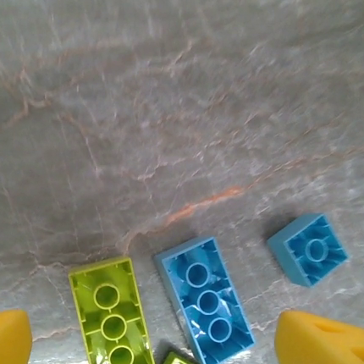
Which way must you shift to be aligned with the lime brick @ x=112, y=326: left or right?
left
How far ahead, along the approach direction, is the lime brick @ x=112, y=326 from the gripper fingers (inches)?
2.2in
